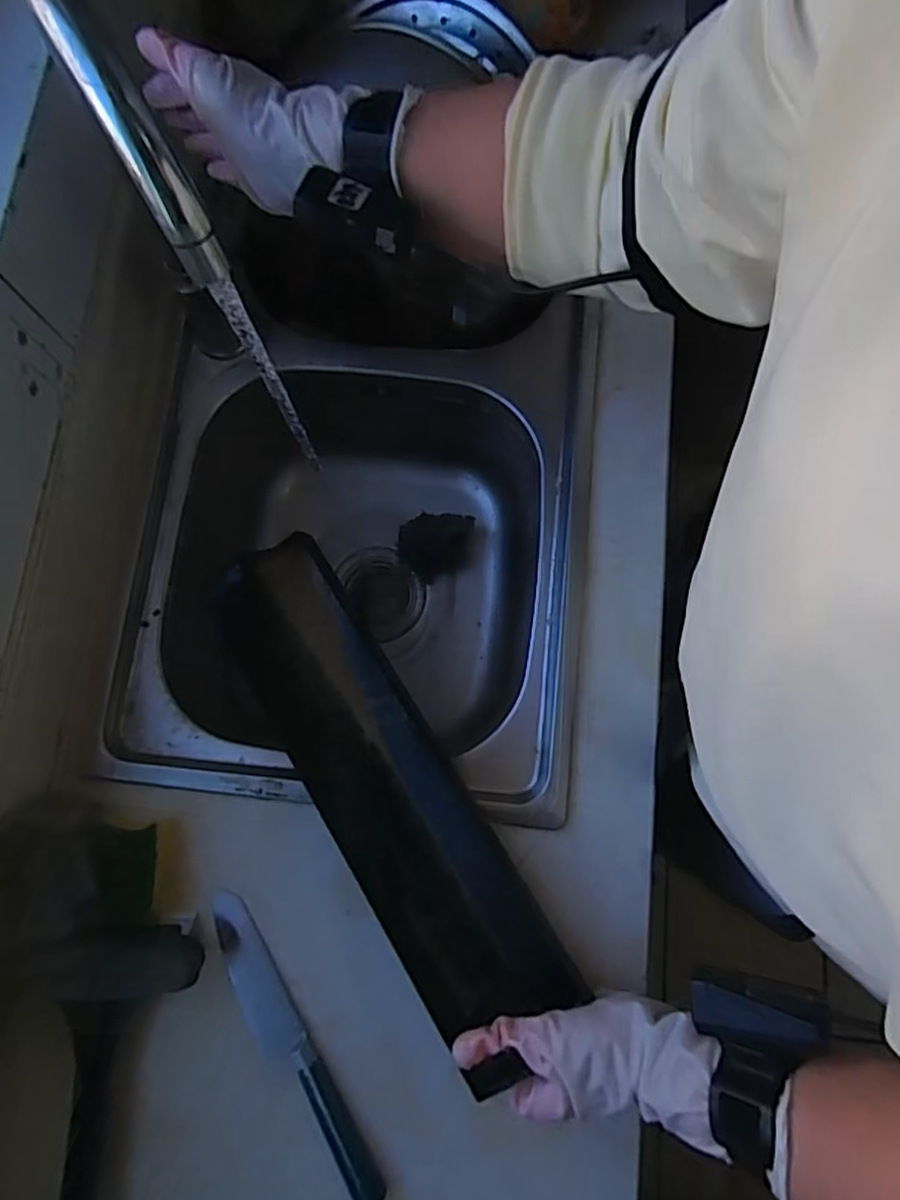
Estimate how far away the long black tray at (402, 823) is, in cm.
48.1
